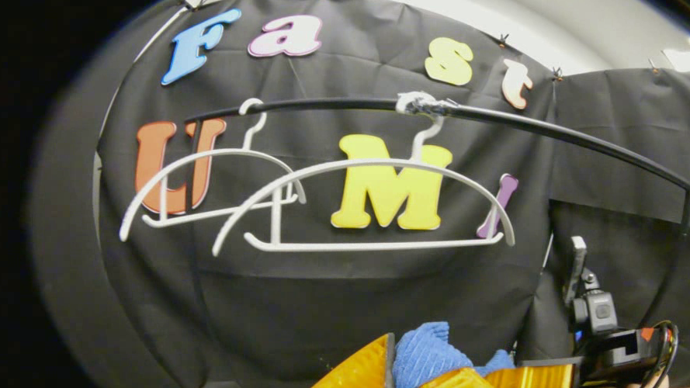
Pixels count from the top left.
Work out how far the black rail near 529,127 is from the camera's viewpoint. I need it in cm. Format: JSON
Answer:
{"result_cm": 19.1}
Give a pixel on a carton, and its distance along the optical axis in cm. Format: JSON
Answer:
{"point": null, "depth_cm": null}
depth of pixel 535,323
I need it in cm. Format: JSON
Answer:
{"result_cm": 65.2}
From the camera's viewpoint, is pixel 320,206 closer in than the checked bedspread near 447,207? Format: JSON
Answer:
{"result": null}
